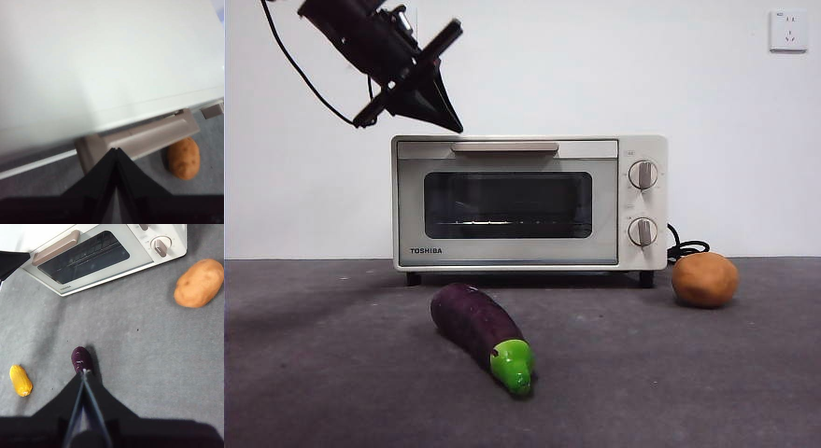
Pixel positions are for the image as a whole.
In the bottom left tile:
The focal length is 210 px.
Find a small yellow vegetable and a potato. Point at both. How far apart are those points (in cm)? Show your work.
Small yellow vegetable: pixel (21, 381), depth: about 61.0 cm
Potato: pixel (199, 283), depth: about 35.2 cm
Offset in the image plane: about 43.5 cm
Depth offset = 61.0 - 35.2 = 25.8 cm
Distance = sqrt(offset in the image plane^2 + depth offset^2) = sqrt(43.5^2 + 25.8^2) = 50.6 cm
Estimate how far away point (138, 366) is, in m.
0.42
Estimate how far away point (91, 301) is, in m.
0.59
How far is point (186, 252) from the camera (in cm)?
41.4
